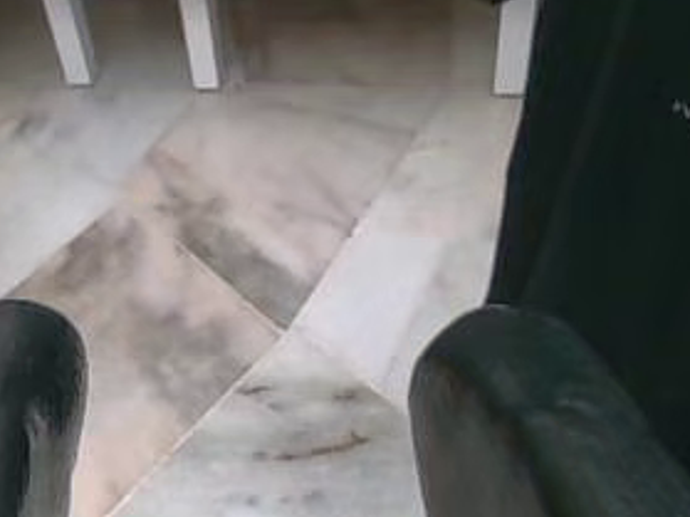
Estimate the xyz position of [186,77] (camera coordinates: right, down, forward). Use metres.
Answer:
(-0.222, -0.252, 1.390)

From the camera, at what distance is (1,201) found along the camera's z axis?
121.9cm

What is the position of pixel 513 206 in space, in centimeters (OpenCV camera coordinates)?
(11.1, -3.4, 70.6)

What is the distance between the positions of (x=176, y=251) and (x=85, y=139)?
263 millimetres

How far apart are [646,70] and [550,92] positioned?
8.9 centimetres

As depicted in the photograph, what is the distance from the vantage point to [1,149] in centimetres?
129.4

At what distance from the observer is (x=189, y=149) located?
4.201 feet

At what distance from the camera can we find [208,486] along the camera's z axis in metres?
0.929

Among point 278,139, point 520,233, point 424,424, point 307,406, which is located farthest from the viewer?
point 278,139

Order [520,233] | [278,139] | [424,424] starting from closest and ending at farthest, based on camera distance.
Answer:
[424,424]
[520,233]
[278,139]

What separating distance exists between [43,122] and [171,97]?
0.181 metres

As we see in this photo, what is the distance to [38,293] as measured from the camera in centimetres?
110.5

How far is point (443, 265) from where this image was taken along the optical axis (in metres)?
1.125

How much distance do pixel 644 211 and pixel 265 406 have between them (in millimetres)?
508

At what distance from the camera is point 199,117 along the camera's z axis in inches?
52.24

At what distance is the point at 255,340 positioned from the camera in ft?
3.456

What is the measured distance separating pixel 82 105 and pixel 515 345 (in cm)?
133.9

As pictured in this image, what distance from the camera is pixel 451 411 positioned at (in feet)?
0.320

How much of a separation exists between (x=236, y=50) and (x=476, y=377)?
4.491 ft

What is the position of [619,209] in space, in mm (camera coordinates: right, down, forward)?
(151, -26, 590)

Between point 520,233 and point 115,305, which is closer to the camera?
point 520,233

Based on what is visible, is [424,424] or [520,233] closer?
[424,424]
